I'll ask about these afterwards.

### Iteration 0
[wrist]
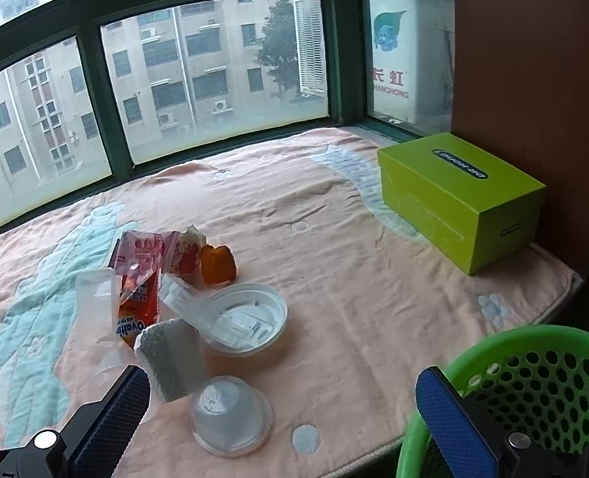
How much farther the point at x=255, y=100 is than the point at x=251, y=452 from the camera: 604 millimeters.
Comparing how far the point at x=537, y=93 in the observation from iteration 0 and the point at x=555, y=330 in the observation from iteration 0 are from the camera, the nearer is the point at x=555, y=330 in the observation from iteration 0.

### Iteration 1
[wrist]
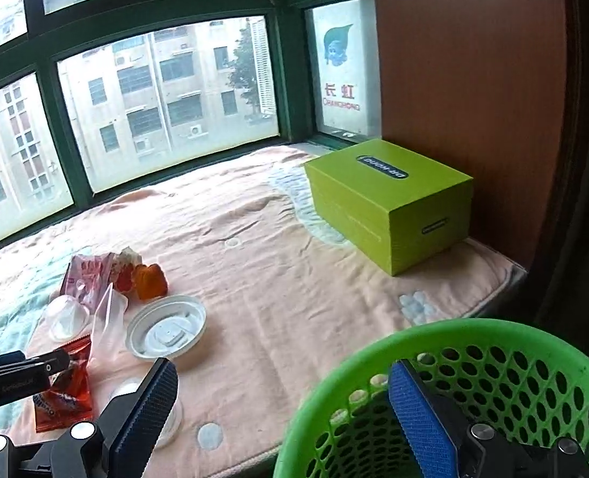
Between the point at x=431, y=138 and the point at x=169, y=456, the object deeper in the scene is the point at x=431, y=138.
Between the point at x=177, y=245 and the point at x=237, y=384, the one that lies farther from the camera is the point at x=177, y=245.
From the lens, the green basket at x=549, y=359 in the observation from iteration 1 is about 204 millimeters away.

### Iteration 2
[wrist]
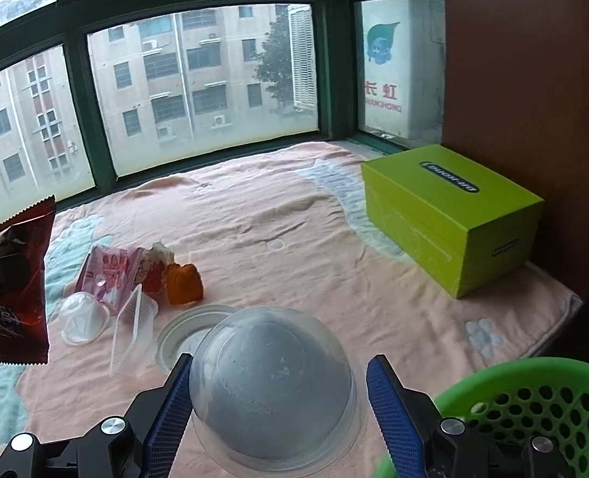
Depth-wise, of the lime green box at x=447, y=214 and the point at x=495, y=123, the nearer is the lime green box at x=447, y=214.
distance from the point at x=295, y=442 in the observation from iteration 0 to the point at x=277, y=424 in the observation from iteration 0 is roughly 22 millimeters
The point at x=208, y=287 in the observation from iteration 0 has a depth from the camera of 378 millimeters.
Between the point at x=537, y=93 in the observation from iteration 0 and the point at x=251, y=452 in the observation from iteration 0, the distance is 508 millimeters.
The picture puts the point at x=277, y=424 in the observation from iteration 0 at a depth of 231 millimeters.
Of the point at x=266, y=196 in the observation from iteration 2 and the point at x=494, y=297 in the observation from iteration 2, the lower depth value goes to the point at x=494, y=297 in the observation from iteration 2.
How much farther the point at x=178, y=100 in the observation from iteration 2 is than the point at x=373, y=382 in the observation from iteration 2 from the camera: 603 millimeters.
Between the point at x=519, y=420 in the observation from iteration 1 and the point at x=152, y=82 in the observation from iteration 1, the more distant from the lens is the point at x=152, y=82 in the observation from iteration 1.
